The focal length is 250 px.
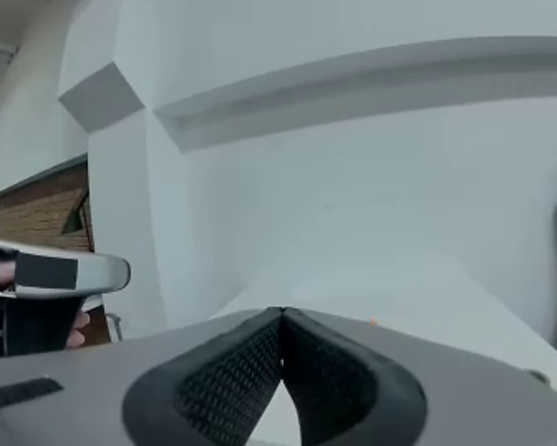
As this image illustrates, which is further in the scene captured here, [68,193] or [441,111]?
[68,193]

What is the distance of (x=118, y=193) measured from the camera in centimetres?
87.1

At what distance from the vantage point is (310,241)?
2.750 feet

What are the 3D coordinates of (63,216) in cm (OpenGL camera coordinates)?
(-134.4, -0.3, -132.0)

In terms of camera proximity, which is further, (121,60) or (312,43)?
(121,60)

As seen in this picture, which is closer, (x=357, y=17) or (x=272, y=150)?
(x=357, y=17)

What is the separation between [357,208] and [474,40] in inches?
24.42

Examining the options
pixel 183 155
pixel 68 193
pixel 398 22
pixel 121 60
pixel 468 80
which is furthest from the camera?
pixel 68 193

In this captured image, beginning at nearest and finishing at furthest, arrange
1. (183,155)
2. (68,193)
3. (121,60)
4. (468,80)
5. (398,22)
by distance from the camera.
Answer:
(398,22) < (468,80) < (121,60) < (183,155) < (68,193)

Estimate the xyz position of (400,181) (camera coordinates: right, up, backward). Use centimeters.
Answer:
(37.9, 12.2, -72.0)

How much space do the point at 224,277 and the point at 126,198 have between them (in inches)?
18.65

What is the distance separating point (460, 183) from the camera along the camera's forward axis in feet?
2.16

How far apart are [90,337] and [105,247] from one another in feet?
2.86

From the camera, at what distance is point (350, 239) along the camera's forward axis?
79.4cm

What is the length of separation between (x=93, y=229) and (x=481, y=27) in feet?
5.11

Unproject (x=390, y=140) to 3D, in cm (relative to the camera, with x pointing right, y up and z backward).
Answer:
(35.2, 25.3, -71.0)

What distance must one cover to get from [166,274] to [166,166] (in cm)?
39.5

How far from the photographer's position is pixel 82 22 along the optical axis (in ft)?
2.29

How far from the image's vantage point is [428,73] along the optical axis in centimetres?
63.5

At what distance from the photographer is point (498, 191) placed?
2.037 ft

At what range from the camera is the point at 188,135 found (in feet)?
3.10

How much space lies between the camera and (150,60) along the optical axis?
30.45 inches

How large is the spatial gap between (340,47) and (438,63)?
349mm
